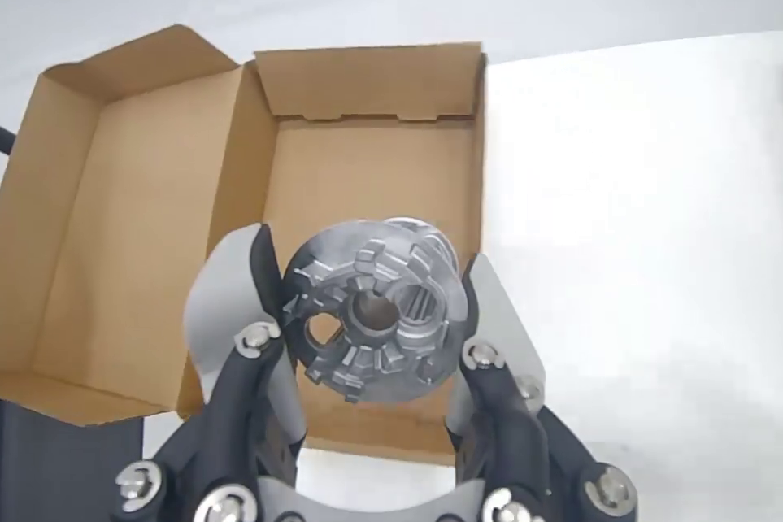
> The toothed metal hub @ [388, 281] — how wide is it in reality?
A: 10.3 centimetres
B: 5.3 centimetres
B
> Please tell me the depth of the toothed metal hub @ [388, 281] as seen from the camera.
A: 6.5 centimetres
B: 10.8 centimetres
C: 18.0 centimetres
B
